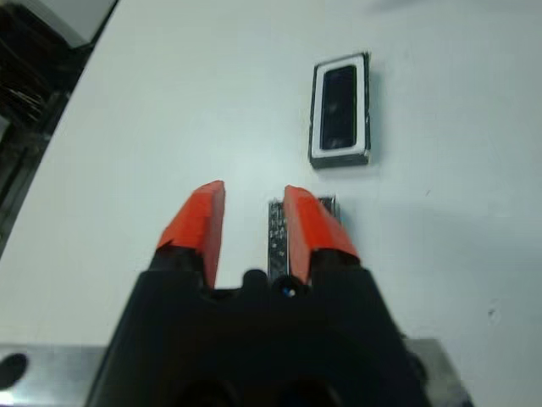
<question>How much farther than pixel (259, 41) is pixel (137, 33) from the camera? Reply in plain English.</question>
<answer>Just about 8.5 inches.</answer>
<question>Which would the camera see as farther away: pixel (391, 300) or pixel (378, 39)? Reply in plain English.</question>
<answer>Pixel (378, 39) sits farther back.</answer>
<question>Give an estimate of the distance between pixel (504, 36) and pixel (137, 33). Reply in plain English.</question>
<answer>That's roughly 25.4 inches.</answer>
